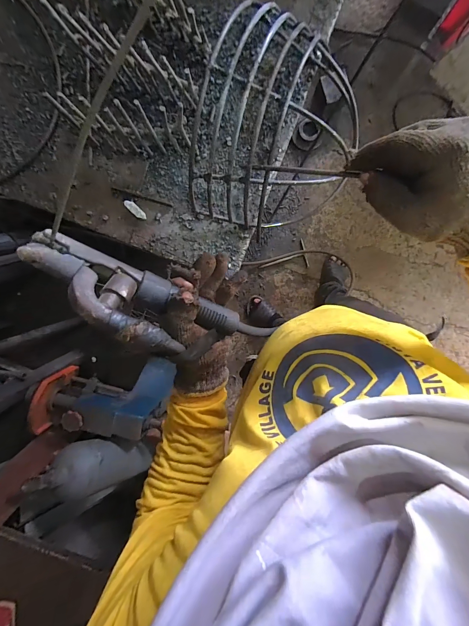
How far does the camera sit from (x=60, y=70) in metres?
0.379

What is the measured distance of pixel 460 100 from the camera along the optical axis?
106.8cm

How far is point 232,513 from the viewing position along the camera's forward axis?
0.565 ft

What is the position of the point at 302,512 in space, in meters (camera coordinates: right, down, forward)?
(0.039, 0.113, 0.169)

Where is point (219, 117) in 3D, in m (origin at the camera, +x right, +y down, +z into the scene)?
(-0.019, -0.263, 0.380)

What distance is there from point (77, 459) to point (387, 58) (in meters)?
1.862

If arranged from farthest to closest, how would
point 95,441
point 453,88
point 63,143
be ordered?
1. point 453,88
2. point 95,441
3. point 63,143

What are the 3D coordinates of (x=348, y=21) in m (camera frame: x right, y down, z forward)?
(0.446, -1.141, 1.075)

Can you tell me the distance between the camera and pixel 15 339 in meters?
1.002

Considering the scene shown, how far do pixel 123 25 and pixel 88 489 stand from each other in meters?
1.046

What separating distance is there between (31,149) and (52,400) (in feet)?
2.762

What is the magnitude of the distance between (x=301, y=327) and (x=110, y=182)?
0.327m

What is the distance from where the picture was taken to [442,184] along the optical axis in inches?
8.01

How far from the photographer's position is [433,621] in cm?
11.9

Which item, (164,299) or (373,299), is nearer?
(164,299)

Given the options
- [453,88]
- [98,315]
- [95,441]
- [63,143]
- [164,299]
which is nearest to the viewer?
[98,315]

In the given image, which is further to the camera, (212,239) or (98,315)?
(212,239)

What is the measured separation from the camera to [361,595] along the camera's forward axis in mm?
139

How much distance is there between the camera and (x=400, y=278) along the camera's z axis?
1.279 m

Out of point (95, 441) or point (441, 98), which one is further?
point (441, 98)

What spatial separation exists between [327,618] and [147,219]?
1.341 feet

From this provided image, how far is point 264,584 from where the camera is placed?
0.144 metres

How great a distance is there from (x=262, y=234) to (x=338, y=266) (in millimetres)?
355
